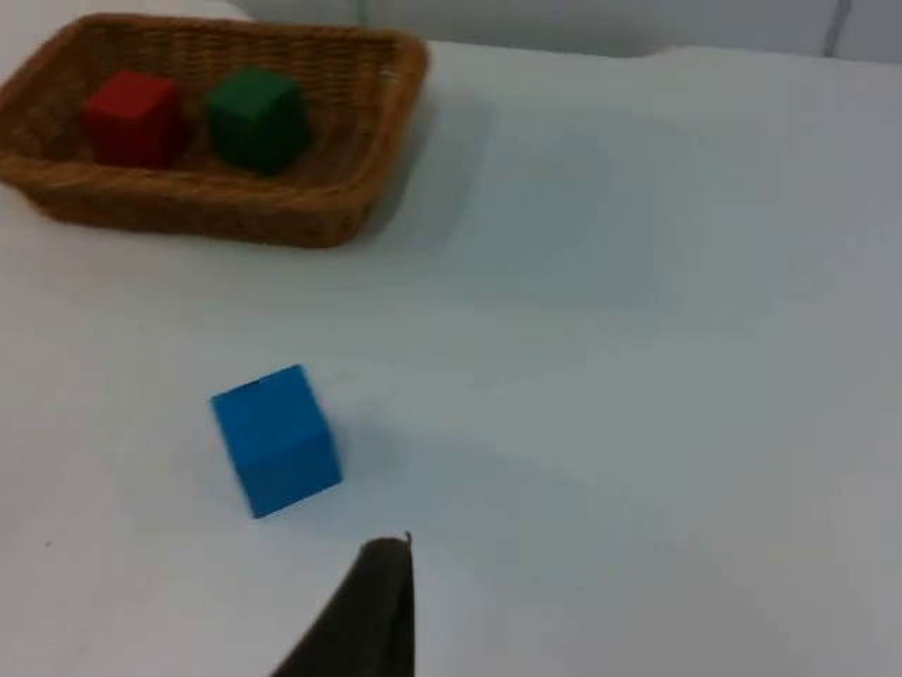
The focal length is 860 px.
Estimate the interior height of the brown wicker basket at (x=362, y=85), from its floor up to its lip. 0.054m
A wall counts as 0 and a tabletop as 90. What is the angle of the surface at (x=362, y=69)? 18°
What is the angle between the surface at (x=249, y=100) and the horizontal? 1°
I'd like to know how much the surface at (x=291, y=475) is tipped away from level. 89°
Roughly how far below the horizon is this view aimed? 48°
